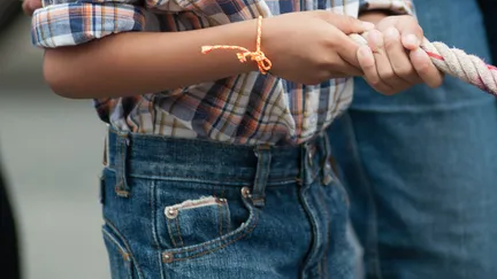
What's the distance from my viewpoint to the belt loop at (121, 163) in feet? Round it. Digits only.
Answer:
5
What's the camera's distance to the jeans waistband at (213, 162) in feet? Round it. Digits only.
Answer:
5
